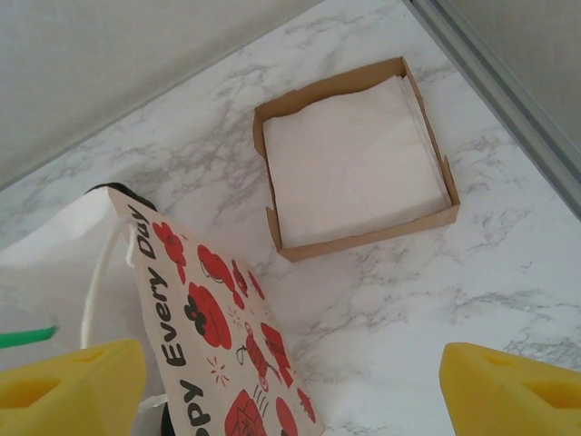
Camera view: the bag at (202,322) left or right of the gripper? left
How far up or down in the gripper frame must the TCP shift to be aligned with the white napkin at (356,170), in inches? 2 down
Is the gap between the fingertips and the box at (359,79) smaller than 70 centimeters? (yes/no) Yes.
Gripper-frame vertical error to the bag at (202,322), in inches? 4 down
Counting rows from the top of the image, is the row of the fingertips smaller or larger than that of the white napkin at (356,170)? Larger.
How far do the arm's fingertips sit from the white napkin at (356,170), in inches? 15
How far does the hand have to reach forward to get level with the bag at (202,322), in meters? 0.13
